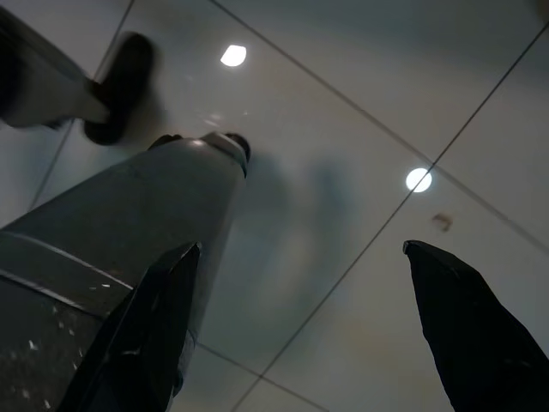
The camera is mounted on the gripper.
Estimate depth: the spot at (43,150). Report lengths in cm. It's 59.3 centimeters away.
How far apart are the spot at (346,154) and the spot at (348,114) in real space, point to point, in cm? roughly 6.9 centimeters
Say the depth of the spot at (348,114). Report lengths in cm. It's about 60.1 centimeters away.
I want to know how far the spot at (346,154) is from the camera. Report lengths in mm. 618 millimeters from the camera.
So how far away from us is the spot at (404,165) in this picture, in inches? The depth is 24.8 inches.
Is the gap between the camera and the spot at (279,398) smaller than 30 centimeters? no
